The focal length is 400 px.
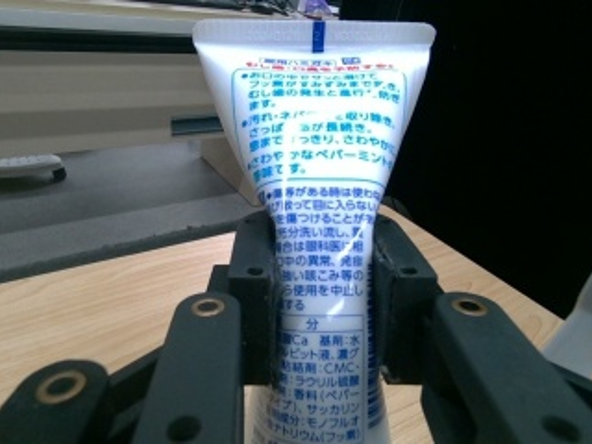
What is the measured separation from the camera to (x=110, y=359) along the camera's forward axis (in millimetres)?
279

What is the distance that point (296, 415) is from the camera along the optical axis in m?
0.085

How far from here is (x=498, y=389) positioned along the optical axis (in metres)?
0.053

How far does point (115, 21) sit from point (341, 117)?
3.625 ft

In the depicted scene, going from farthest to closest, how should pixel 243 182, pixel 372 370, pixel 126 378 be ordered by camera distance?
pixel 243 182 → pixel 372 370 → pixel 126 378

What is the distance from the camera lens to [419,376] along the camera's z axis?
8.3cm

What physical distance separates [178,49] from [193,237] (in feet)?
2.005

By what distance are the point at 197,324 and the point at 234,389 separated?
0.053ft

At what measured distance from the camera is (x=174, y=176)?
1735 mm

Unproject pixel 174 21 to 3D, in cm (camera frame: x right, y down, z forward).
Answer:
(-32.1, -53.2, 104.2)

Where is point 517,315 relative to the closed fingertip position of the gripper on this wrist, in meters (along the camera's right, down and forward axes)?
(0.207, 0.087, 0.281)

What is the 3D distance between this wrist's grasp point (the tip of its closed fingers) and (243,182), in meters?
1.592

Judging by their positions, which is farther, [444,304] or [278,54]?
[278,54]

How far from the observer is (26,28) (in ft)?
2.615

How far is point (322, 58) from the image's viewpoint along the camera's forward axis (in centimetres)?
9.8

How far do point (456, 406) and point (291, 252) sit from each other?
0.139ft

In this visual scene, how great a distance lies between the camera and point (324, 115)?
0.094 metres

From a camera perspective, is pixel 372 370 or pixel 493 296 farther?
pixel 493 296

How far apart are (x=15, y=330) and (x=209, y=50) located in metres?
0.293

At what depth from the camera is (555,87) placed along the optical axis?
666 millimetres

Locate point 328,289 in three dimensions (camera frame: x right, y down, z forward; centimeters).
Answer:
(0.7, 1.5, 8.8)

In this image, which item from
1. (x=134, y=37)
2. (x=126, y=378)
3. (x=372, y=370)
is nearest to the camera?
(x=126, y=378)

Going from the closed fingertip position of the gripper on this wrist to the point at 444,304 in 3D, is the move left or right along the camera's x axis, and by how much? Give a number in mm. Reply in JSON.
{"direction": "right", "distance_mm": 23}

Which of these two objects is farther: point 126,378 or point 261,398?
point 261,398

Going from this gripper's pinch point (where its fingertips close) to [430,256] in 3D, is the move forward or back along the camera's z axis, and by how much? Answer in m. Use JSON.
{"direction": "forward", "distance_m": 0.346}

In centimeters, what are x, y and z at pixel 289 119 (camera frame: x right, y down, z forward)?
(-0.2, -2.4, 9.4)

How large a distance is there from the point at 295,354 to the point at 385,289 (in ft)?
0.078
